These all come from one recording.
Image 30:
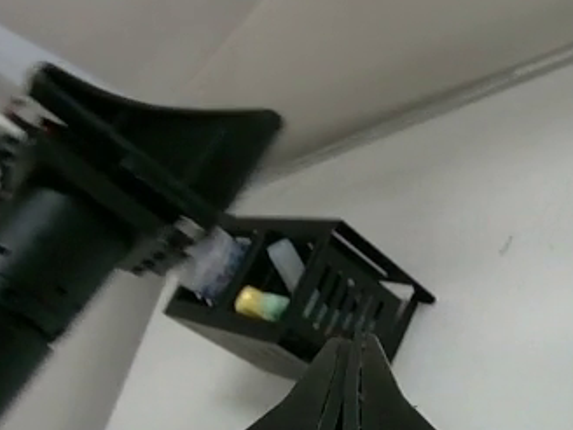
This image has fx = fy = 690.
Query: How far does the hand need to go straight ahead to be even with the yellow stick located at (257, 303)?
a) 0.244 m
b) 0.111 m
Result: a) 0.244 m
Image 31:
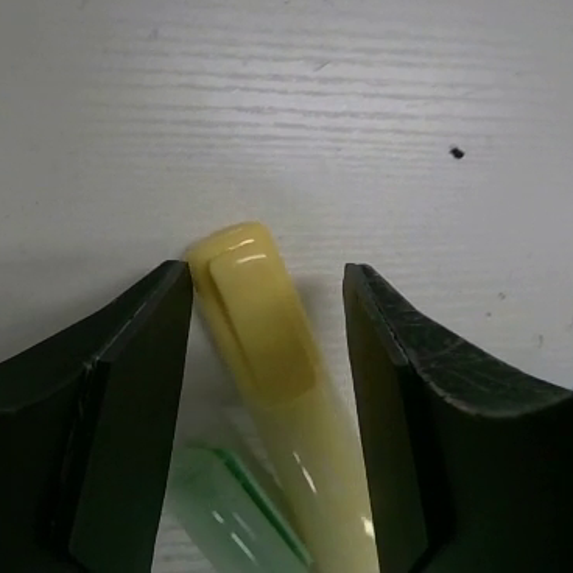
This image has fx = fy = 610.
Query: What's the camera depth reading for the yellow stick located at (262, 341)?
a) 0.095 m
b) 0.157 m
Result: b) 0.157 m
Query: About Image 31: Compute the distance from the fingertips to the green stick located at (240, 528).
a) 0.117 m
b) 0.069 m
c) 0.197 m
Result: b) 0.069 m
